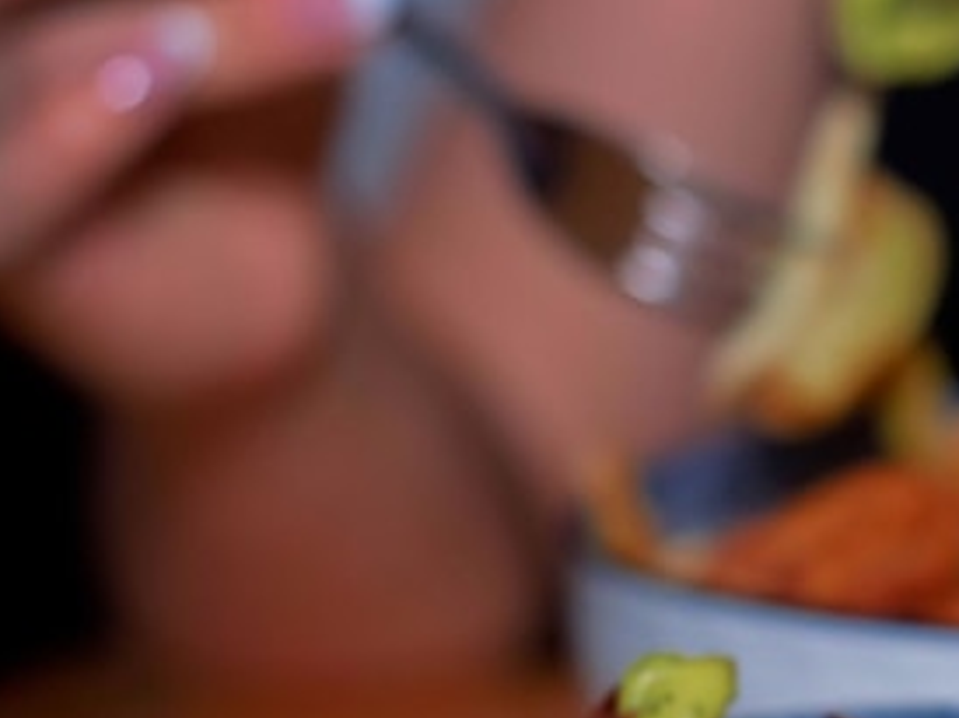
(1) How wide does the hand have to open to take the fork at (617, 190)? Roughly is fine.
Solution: about 21 millimetres
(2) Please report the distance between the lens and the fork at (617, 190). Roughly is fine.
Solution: about 669 millimetres
